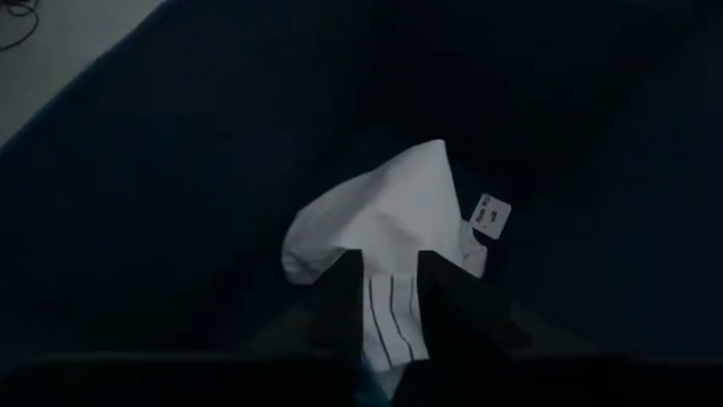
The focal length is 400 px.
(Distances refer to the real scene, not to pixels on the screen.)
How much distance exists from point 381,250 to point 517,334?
26.6cm

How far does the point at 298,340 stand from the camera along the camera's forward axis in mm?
61

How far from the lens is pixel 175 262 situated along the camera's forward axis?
289 millimetres

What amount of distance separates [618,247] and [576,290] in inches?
1.61

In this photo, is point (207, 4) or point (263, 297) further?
point (263, 297)

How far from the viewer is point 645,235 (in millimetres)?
237

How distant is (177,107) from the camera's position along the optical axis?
24.0 cm

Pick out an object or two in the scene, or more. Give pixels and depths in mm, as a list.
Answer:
- white striped garment (388, 221): 336 mm

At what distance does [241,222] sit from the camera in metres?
0.347

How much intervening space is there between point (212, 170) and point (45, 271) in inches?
4.69

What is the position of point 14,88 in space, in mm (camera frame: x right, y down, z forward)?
(-1376, -454, 1546)

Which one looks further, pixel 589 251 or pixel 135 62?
pixel 589 251

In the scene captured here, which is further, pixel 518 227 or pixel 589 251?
pixel 518 227

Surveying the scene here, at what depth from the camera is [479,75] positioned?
377mm

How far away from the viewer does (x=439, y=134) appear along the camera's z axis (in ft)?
1.497

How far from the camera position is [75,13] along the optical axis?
1772mm

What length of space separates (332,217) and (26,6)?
2.244 meters

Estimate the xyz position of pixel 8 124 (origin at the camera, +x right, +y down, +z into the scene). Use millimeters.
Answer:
(-1321, -294, 1459)
